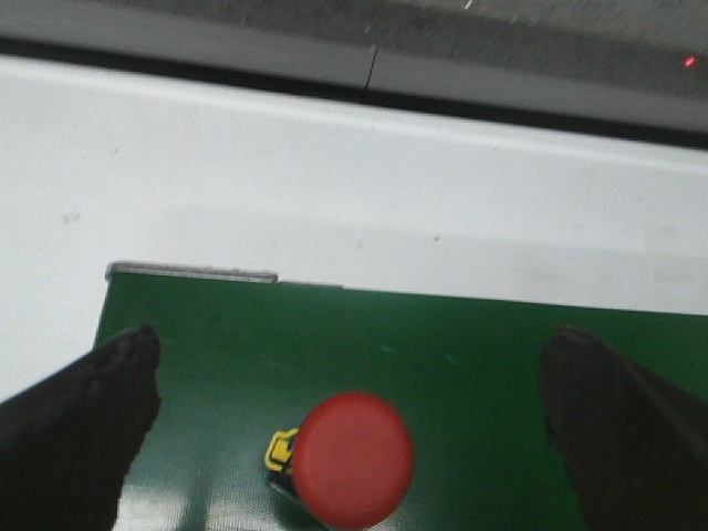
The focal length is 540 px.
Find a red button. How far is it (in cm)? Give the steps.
Position in the image: (352, 453)
Opposite edges: (292, 460), (413, 460)
Size in the image = 413 - 292 = 121 px
True size: about 3.5 cm
Depth = focal length * true size / size in the image = 540 * 3.5 / 121 = 15.6 cm
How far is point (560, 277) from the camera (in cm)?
37.7
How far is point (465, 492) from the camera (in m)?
0.237
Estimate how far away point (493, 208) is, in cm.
39.5
